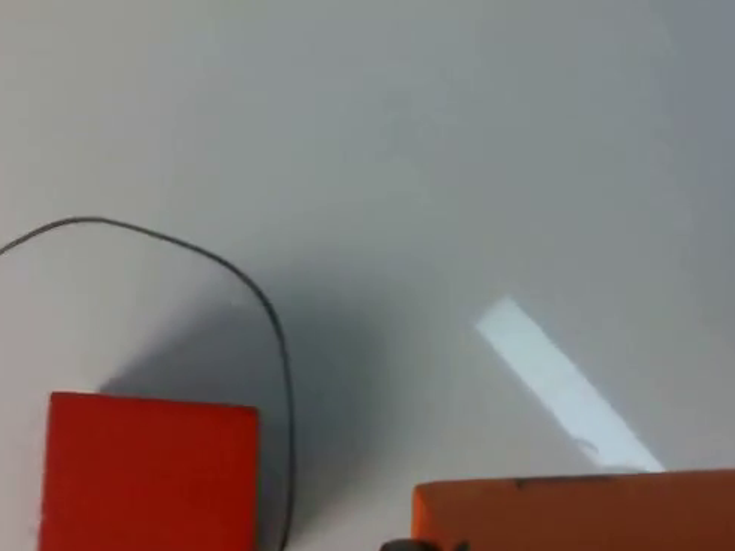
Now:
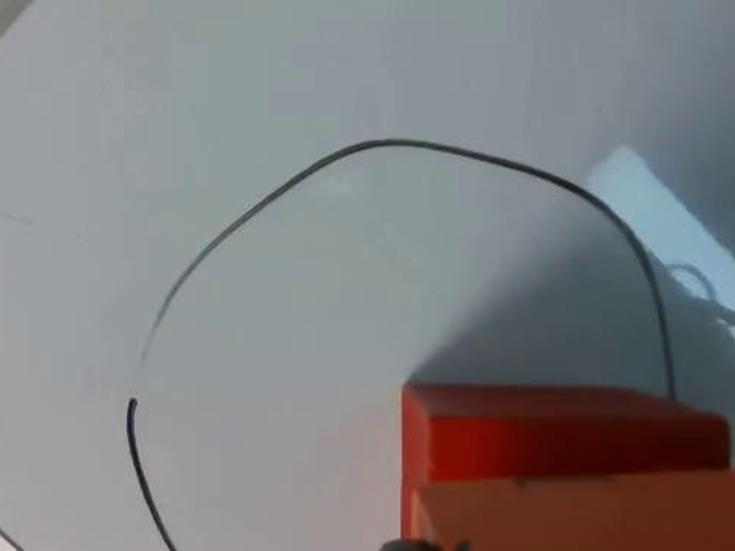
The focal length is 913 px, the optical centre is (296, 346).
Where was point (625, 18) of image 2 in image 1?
[273, 151]
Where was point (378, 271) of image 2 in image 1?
[79, 312]
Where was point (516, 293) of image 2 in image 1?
[180, 338]
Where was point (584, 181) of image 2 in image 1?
[234, 261]
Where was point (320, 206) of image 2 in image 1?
[40, 261]
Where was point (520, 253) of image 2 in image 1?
[186, 309]
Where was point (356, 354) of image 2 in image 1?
[56, 373]
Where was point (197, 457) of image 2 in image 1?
out of view
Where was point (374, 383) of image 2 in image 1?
hidden
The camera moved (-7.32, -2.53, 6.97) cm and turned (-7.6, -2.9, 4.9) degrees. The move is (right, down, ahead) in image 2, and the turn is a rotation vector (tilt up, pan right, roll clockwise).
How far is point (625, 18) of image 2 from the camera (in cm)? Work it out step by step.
Same point in image 1: (273, 151)
Lens distortion: small
With the camera's turn undone = (273, 151) rotated by (7.6, 2.9, -4.9) degrees = (297, 21)
Disparity in x = 297 - 625 = -328 px
Pixels from centre = 297 - 296 = 1 px
Depth = (focal length * move right - pixels from centre * move ahead) / disparity = (913 * (-7.32) - 1 * 6.97) / (-328) = (-6683.16 - 6.97) / (-328) = -6690.13 / (-328) = 20.4 cm
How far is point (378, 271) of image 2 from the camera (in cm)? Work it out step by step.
Same point in image 1: (79, 312)
Lens distortion: small
With the camera's turn undone = (79, 312) rotated by (7.6, 2.9, -4.9) degrees = (118, 207)
Disparity in x = 118 - 378 = -260 px
Pixels from centre = 118 - 296 = -178 px
Depth = (focal length * move right - pixels from centre * move ahead) / disparity = (913 * (-7.32) - (-178) * 6.97) / (-260) = (-6683.16 - (-1240.66)) / (-260) = -5442.5 / (-260) = 20.9 cm
